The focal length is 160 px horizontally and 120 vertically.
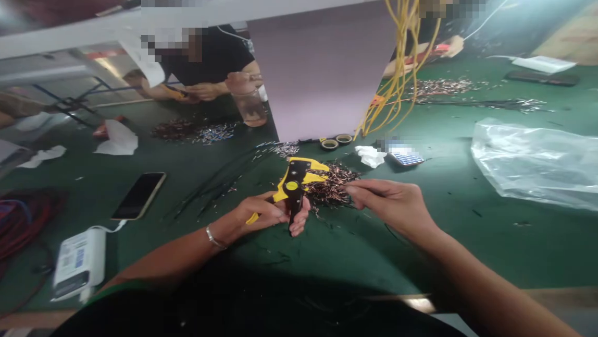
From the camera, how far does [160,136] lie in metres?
0.564

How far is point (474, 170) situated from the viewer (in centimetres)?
41.7

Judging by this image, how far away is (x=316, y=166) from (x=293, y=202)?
0.283ft

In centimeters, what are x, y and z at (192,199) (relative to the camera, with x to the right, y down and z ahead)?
(-26.8, 10.3, 39.3)

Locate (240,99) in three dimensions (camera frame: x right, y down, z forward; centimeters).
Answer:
(-17.3, -26.3, 47.7)

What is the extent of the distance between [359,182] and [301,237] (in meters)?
0.195

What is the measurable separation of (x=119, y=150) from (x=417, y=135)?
0.957 meters

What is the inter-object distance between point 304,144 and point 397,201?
33.4 cm

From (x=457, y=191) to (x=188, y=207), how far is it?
61.4 cm

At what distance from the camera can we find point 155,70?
186mm

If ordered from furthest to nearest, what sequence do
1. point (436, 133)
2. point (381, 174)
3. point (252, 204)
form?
point (436, 133) > point (381, 174) > point (252, 204)

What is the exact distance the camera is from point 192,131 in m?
0.572

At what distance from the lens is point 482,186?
1.274ft

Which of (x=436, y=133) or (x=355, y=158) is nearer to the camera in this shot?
(x=355, y=158)

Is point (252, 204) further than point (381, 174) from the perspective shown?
No

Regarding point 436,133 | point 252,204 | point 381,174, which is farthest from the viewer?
point 436,133

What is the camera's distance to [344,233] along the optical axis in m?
0.330

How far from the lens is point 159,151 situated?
516 mm

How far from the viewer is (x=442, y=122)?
1.736 ft

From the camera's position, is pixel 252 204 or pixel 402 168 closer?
pixel 252 204

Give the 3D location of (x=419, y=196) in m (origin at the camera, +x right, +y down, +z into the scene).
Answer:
(0.147, 0.045, 0.213)

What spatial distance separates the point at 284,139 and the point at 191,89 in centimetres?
43.1

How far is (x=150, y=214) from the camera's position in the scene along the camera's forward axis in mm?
369
